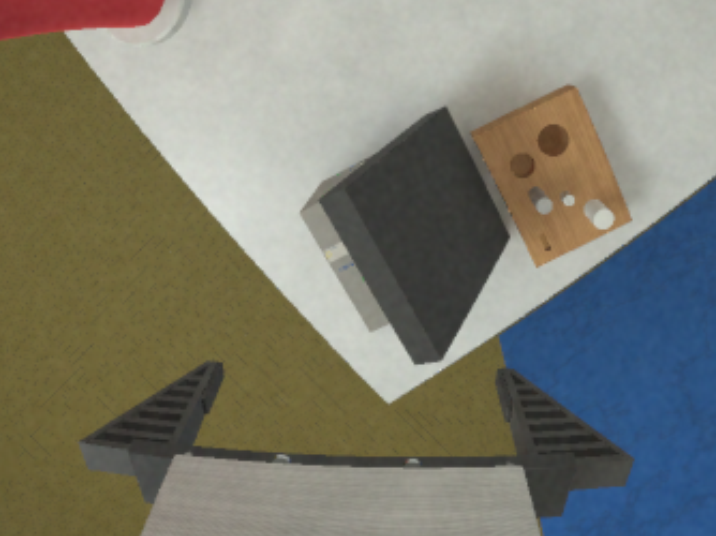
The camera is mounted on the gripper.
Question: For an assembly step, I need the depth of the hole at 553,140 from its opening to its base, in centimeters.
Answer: ~2.4 centimetres

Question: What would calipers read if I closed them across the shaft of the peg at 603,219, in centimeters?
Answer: ~1.8 centimetres

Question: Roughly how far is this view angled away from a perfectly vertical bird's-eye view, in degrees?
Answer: ~23 degrees

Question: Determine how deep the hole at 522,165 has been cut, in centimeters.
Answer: ~1.3 centimetres

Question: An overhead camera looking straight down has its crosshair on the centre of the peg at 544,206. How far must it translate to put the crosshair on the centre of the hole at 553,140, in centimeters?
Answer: ~4.7 centimetres

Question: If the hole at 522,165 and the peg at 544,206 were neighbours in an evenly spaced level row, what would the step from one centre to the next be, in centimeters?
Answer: ~2.7 centimetres

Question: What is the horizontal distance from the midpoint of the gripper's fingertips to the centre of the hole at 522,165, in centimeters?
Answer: ~10.6 centimetres

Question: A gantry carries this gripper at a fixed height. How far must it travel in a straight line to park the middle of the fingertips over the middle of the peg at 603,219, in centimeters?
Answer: ~17.0 centimetres

